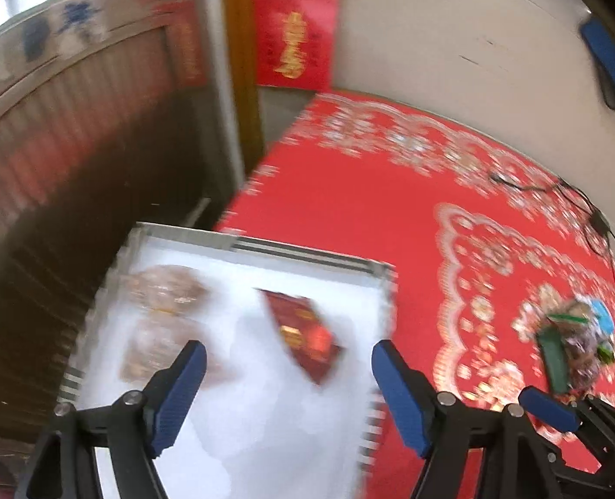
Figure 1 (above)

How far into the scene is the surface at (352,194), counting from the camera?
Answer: roughly 29.8 centimeters
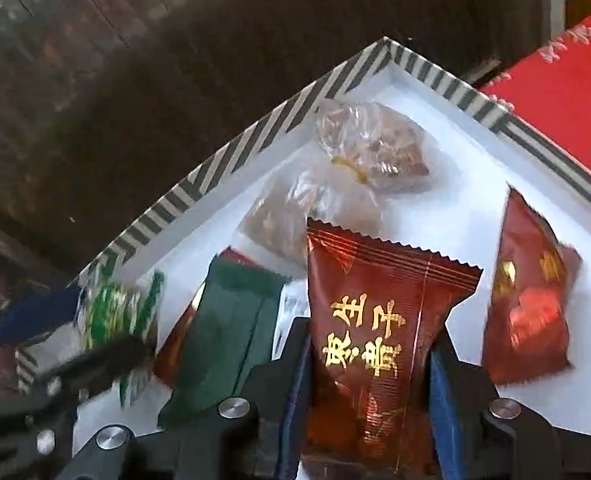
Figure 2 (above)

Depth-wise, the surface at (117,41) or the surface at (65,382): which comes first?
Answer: the surface at (65,382)
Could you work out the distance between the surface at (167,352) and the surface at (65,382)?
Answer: roughly 8.1 centimeters
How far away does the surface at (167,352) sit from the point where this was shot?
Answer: roughly 21.3 centimeters
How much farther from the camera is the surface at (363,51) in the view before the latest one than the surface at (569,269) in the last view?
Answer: 30.2 centimeters
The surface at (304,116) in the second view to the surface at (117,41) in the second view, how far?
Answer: roughly 18.4 centimeters
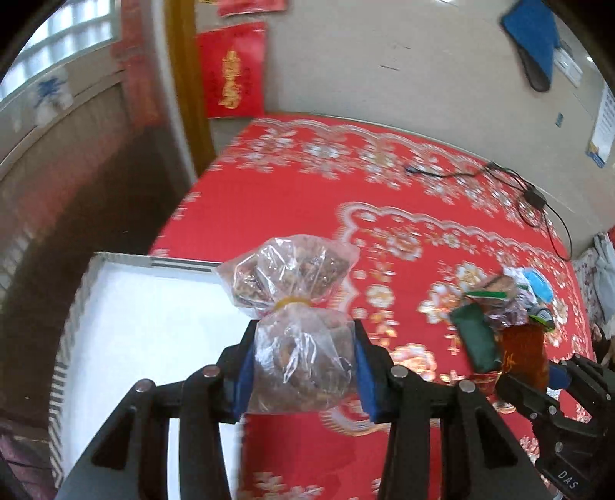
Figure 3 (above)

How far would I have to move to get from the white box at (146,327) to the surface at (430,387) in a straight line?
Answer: roughly 24.7 centimeters
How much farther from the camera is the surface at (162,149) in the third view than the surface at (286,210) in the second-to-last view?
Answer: 26.4 centimeters
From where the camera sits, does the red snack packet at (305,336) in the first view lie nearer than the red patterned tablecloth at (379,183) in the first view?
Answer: yes
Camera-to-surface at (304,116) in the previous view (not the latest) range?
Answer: roughly 23.7 centimeters
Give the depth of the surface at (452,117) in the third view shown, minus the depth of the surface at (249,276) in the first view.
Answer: 20.2 centimeters
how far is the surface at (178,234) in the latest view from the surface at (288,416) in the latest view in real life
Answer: roughly 24.5 centimeters
